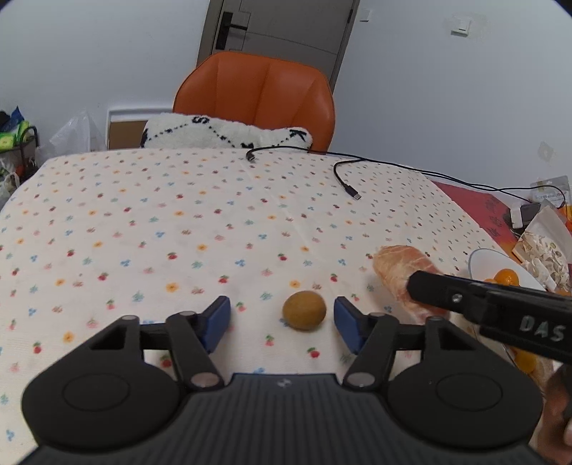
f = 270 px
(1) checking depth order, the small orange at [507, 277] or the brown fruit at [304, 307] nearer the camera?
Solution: The brown fruit
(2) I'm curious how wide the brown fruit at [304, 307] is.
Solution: 2.7 cm
